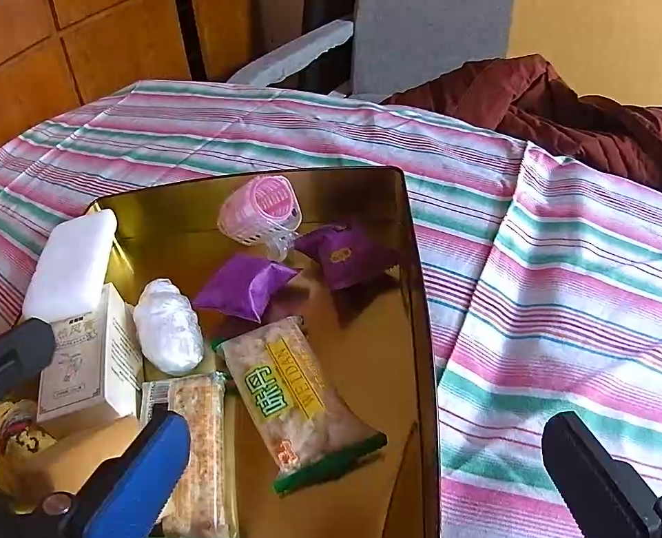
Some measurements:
<question>closer one? the spot at pixel x=450, y=465 / the spot at pixel x=227, y=16</question>
<answer>the spot at pixel x=450, y=465</answer>
<question>distance camera the spot at pixel x=455, y=139</question>
<answer>around 0.434 m</answer>
<question>From the spot at pixel x=227, y=16, how far is the spot at pixel x=333, y=125?</question>
<answer>around 0.994 m</answer>
<question>In this picture, how far from the camera is the spot at pixel x=103, y=132?</question>
<answer>around 0.588 m</answer>
<question>Straight-line distance, the spot at pixel x=103, y=132 to the spot at pixel x=400, y=430?</question>
<answer>around 0.630 m</answer>
<question>The spot at pixel x=400, y=430 and the spot at pixel x=333, y=125: which is further from the camera?</question>
<answer>the spot at pixel x=333, y=125</answer>
<question>Range to the spot at pixel x=60, y=377?</question>
<answer>around 0.201 m</answer>
